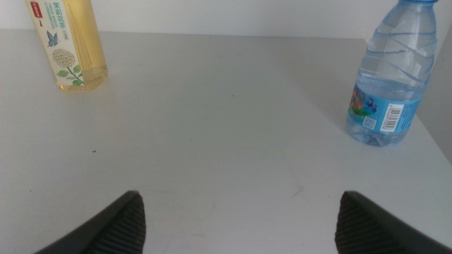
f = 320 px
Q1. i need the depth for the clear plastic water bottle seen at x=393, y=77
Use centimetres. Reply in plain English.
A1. The distance between the lens and the clear plastic water bottle seen at x=393, y=77 is 29.7 cm.

